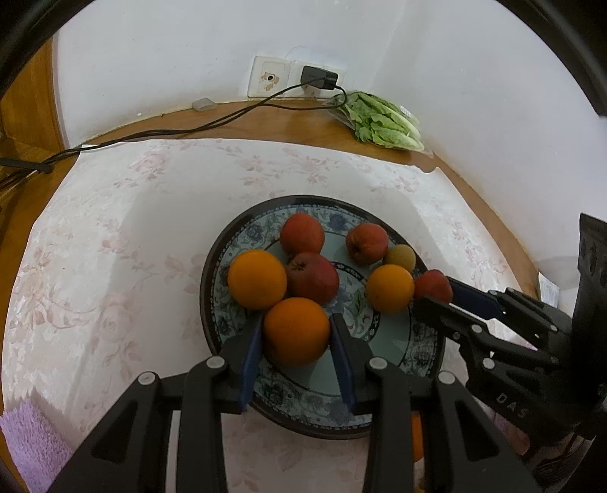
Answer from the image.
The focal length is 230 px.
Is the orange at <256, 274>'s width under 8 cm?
Yes.
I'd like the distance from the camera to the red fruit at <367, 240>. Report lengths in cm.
Roughly 16.0 cm.
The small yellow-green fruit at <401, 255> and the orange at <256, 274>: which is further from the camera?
The small yellow-green fruit.
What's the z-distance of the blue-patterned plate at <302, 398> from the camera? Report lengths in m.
Roughly 0.109 m.
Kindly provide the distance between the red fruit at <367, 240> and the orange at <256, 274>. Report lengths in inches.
Roughly 3.5 in.
